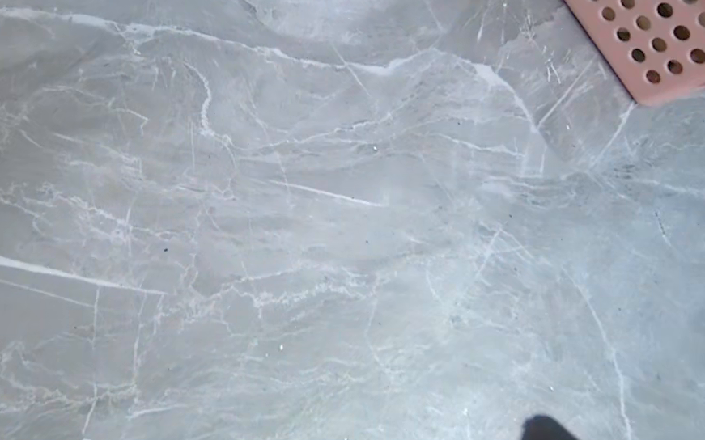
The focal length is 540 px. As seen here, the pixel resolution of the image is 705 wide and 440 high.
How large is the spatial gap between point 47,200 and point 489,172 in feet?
0.81

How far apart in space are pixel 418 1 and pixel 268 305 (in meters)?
0.20

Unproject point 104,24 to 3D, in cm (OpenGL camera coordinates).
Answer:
(-13.8, 10.1, -27.4)

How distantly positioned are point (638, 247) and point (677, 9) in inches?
5.11

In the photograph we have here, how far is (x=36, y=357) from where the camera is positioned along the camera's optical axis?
0.806 feet

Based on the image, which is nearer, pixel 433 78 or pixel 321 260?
pixel 321 260

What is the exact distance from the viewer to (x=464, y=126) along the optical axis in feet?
1.11

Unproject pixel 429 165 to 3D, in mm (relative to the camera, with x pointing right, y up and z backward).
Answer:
(41, 32, -328)

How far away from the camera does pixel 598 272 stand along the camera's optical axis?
0.35 metres

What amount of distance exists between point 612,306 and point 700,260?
2.78 inches

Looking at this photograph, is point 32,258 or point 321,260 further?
point 321,260

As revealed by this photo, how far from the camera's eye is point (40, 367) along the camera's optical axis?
0.25m

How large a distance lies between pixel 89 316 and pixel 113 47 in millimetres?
134

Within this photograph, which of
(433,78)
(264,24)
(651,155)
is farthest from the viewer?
(651,155)

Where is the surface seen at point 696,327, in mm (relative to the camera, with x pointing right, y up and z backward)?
(194, -54, -370)

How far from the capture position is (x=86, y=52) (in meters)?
0.27

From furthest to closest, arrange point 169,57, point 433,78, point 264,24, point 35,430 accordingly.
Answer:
point 433,78 → point 264,24 → point 169,57 → point 35,430

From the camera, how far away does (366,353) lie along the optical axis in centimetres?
30.1

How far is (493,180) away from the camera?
34.0 cm

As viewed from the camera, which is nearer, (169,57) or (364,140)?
(169,57)

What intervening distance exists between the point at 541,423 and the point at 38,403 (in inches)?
9.12

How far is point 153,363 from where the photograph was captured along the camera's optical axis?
0.866 ft

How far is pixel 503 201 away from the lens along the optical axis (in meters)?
0.34
